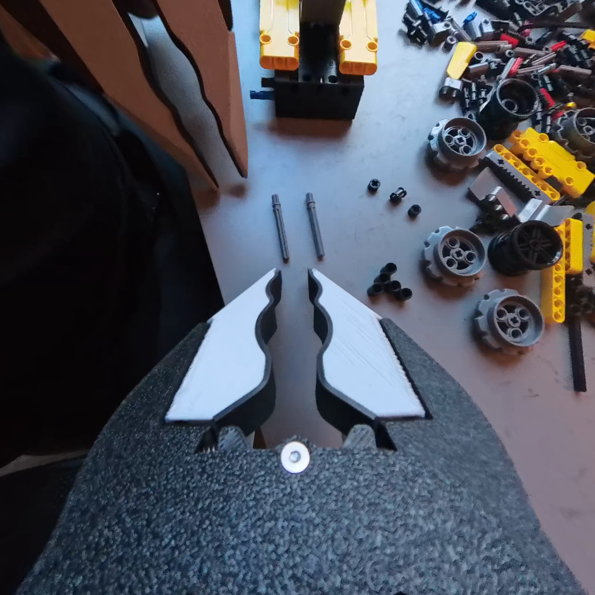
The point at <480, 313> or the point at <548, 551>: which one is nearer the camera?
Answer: the point at <548, 551>
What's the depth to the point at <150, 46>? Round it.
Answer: 7 inches
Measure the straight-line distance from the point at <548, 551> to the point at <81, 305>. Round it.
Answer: 10 inches
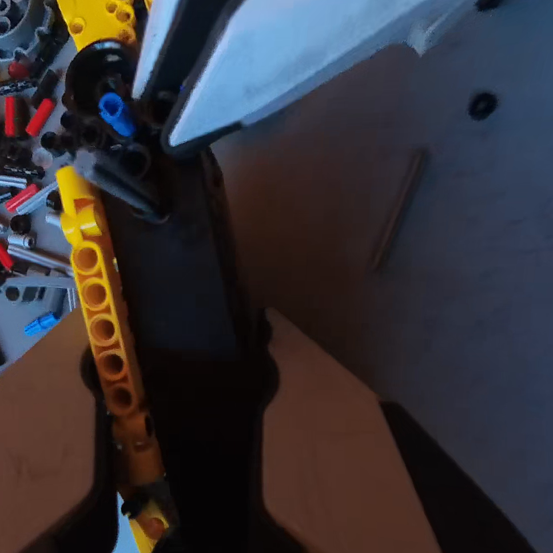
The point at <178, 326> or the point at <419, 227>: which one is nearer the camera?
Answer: the point at <178, 326>
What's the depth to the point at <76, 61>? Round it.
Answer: 7 inches
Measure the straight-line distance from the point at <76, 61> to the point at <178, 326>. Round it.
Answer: 5 inches
